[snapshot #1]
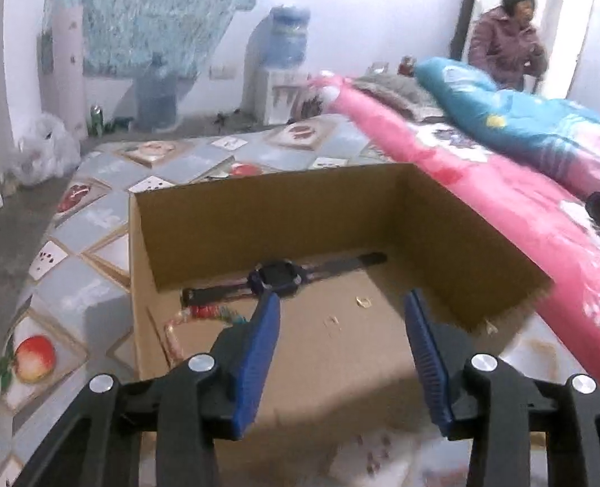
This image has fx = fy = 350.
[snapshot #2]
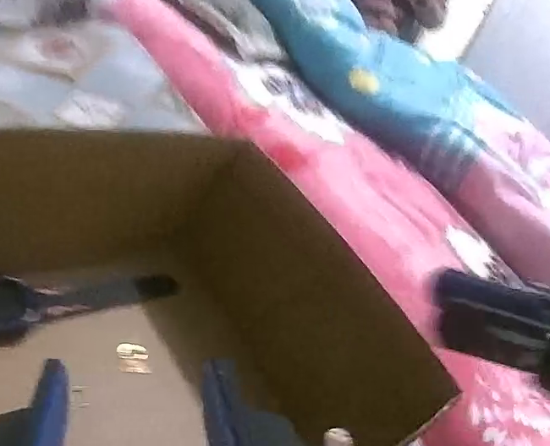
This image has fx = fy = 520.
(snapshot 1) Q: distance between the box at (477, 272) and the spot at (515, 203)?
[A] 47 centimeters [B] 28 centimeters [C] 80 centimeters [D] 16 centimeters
B

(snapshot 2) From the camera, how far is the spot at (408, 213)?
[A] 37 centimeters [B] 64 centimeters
B

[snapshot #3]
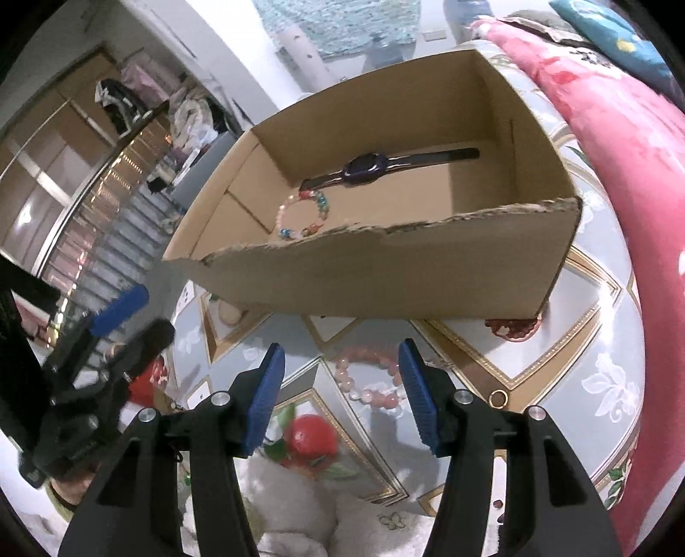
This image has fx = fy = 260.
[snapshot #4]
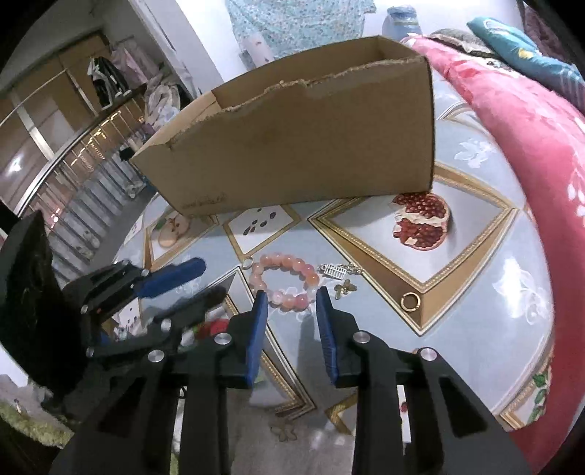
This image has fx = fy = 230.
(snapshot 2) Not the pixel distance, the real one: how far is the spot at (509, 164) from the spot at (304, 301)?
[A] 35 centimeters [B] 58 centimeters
B

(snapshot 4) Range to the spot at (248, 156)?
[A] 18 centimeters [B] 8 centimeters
A

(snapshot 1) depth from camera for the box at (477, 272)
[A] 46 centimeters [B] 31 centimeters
B

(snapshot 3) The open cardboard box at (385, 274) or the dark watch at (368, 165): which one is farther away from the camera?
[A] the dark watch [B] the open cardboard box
A

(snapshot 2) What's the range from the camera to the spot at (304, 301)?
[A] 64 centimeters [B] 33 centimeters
B

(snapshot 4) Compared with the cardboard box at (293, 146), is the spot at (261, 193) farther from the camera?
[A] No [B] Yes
B

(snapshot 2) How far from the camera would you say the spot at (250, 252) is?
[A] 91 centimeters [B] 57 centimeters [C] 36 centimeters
C

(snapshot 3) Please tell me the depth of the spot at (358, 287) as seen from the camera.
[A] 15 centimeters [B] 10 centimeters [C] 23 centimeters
A

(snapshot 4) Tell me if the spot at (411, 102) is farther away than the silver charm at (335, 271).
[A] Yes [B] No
B

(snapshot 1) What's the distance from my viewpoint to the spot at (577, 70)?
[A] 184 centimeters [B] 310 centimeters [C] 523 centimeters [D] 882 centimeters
A

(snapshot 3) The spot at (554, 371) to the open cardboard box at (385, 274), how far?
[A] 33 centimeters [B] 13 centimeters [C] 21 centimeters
B

